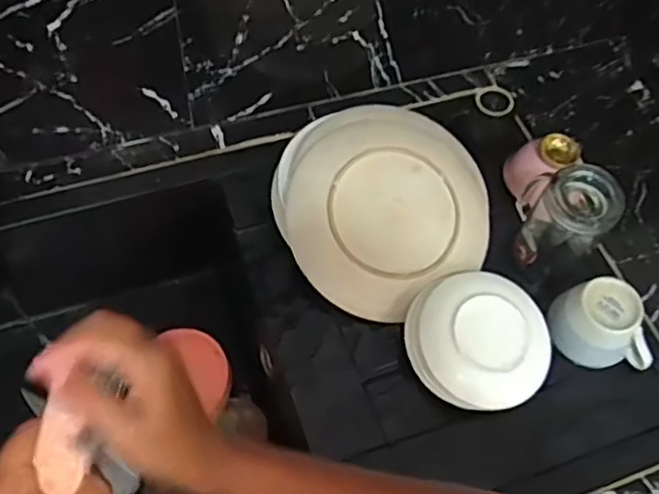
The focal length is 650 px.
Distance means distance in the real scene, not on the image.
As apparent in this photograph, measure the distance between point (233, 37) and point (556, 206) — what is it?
379 millimetres

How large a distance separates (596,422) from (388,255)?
10.57 inches

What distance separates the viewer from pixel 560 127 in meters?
0.871

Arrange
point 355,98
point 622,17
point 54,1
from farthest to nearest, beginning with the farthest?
point 622,17 → point 355,98 → point 54,1

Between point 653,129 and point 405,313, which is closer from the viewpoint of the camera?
point 405,313

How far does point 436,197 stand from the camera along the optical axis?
0.721 m

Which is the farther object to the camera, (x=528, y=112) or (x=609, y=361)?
(x=528, y=112)

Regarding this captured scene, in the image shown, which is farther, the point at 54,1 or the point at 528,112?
the point at 528,112

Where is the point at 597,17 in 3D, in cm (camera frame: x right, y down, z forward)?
(37.3, -32.0, 91.8)

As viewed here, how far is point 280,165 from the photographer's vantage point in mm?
779

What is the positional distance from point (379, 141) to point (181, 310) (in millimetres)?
348

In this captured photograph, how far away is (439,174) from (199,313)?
1.172 feet

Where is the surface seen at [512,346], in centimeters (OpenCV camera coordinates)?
(17.8, 9.6, 63.8)

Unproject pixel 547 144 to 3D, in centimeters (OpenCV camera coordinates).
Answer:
(25.7, -12.1, 77.9)

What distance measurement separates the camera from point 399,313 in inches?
27.23

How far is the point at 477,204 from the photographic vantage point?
2.460ft

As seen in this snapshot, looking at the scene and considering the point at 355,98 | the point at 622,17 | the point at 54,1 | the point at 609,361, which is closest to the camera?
the point at 54,1

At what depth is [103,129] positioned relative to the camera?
74.8 centimetres

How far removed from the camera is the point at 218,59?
0.722m

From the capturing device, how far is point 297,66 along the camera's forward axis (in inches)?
30.28

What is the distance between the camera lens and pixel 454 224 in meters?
0.725

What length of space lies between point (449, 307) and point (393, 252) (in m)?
0.083

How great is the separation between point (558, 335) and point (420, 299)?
0.491ft
